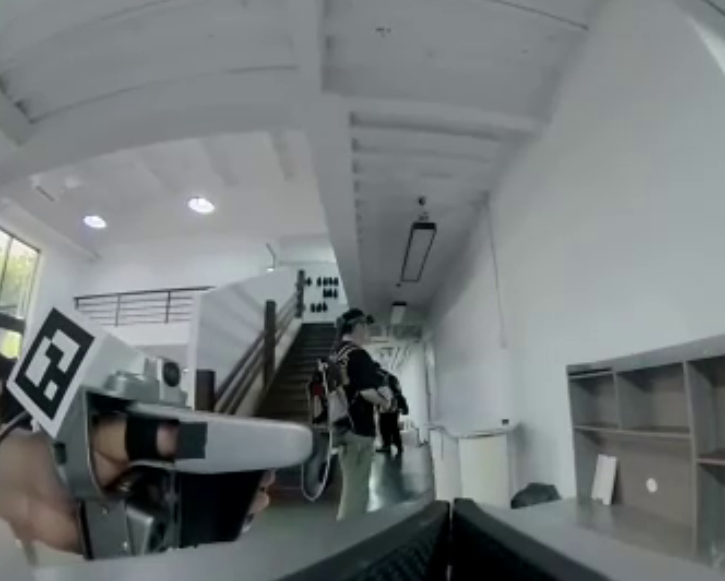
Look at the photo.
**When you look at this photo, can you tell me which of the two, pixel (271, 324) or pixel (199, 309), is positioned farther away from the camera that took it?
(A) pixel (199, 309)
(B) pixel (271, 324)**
B

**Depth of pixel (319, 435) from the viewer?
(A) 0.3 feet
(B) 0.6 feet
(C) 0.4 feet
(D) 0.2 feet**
B

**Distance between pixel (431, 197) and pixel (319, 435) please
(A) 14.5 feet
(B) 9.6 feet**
B

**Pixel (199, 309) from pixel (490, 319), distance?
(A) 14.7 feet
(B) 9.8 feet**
B

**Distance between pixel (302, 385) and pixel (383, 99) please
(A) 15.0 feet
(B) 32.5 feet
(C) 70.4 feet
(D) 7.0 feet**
A

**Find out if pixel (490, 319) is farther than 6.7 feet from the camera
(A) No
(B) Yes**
B

